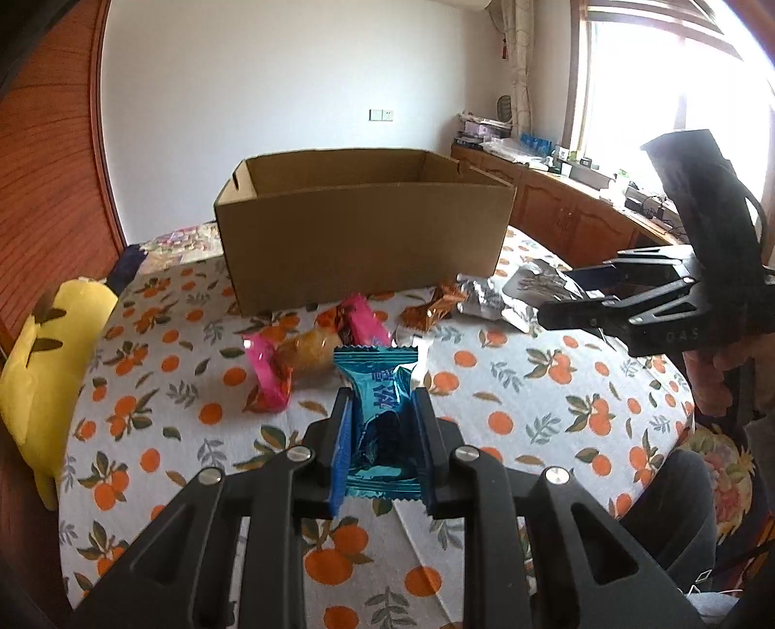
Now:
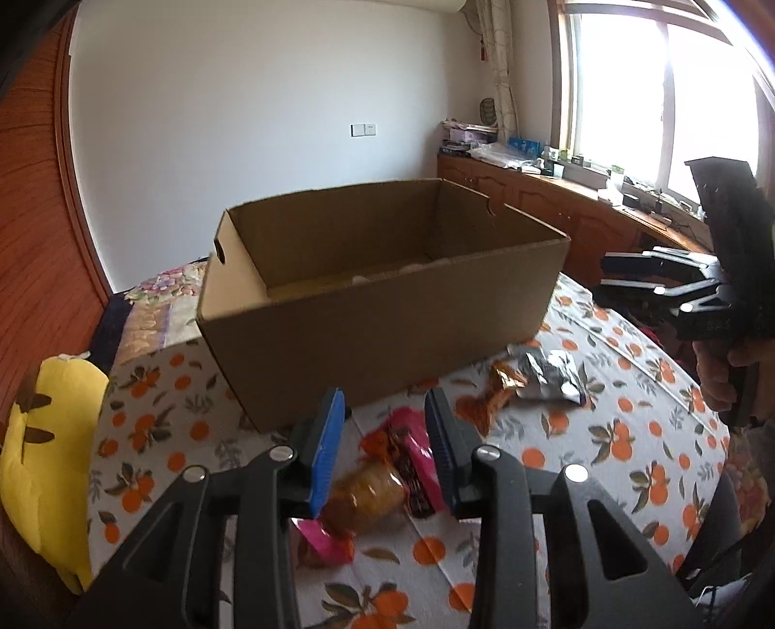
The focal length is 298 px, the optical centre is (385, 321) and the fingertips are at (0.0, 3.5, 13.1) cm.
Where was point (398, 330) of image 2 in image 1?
[356, 235]
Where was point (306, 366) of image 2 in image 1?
[284, 253]
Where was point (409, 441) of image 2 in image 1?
[352, 315]
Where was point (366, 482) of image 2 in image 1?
[310, 334]
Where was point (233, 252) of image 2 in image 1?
[245, 183]
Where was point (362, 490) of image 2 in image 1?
[306, 338]
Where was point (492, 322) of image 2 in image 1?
[443, 250]
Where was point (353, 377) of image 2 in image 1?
[320, 271]
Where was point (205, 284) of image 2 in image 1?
[220, 195]
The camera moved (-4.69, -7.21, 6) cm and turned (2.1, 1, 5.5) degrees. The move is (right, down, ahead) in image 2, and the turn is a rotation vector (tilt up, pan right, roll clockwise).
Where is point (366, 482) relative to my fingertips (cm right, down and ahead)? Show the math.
Same point in image 1: (310, 334)
Lens distortion: too large to triangulate
Depth ~ 15.8 cm
Right of the camera ~ -1.1 cm
Down from the camera ~ 9.5 cm
Offset = (right, down, depth) - fingertips = (-1.1, 9.5, 15.8) - (0.0, 3.5, 13.1) = (-1.1, 6.0, 2.7) cm
If I closed now, would that point be between the fingertips? no
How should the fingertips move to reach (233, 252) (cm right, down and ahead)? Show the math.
Same point in image 1: (245, 183)
Lens distortion: too large to triangulate
Depth ~ 26.8 cm
Right of the camera ~ -15.4 cm
Down from the camera ~ -7.0 cm
Offset = (right, down, depth) - fingertips = (-15.4, -7.0, 26.8) - (0.0, 3.5, 13.1) = (-15.4, -10.5, 13.7) cm
If I closed now, would that point be between the fingertips? no
